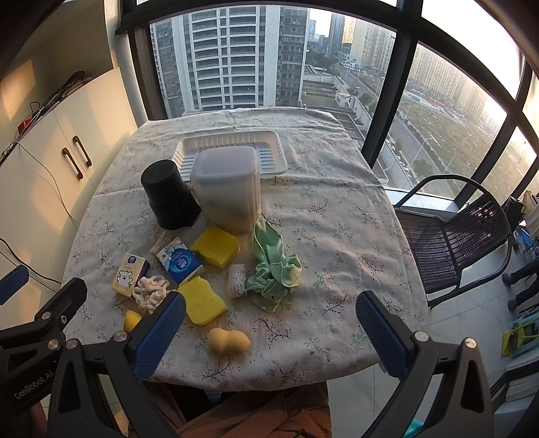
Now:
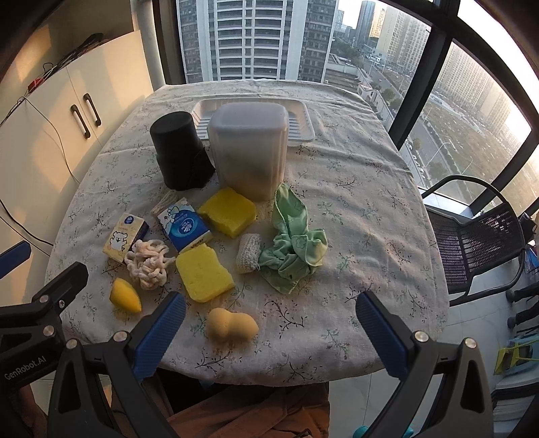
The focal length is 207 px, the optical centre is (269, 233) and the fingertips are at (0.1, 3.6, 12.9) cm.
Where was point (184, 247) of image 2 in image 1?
[182, 280]
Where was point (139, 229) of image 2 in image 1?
[142, 268]
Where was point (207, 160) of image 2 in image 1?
[193, 200]
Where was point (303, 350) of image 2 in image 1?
[289, 357]
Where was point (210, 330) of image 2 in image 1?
[210, 346]
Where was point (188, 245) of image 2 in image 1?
[185, 279]
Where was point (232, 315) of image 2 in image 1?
[227, 332]
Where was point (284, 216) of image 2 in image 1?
[263, 246]
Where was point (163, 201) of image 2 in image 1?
[160, 242]
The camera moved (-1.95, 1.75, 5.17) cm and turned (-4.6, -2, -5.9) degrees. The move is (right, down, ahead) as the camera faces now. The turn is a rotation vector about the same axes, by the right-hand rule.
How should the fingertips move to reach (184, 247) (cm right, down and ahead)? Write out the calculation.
Match in image 1: (182, 280)
Lens distortion: small
Without the rotation = (182, 280) rotated by (4.6, 2, 5.9) degrees = (188, 254)
Disparity in y = 254 - 247 = 7 px, too small to triangulate
Estimated depth ≈ 25.5 cm
Right of the camera ≈ -11.2 cm
Down from the camera ≈ 1.8 cm
From the fingertips = (right, down, depth) - fingertips = (-11.2, 1.8, 25.5) - (0.1, 3.6, 12.9) = (-11.3, -1.8, 12.6) cm
Would closing now pinch that exact spot? no
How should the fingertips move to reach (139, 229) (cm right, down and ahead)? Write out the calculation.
Match in image 1: (142, 268)
Lens distortion: too large to triangulate
Estimated depth ≈ 26.5 cm
Right of the camera ≈ -19.4 cm
Down from the camera ≈ -0.6 cm
From the fingertips = (right, down, depth) - fingertips = (-19.4, -0.6, 26.5) - (0.1, 3.6, 12.9) = (-19.5, -4.2, 13.6) cm
Would closing now pinch that exact spot? no
